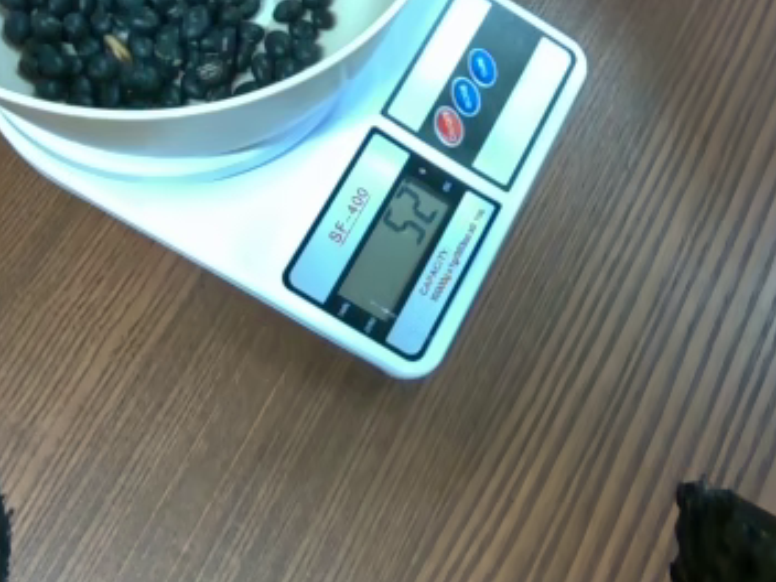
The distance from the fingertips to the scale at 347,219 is 166 mm.
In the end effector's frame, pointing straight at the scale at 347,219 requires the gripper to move down.
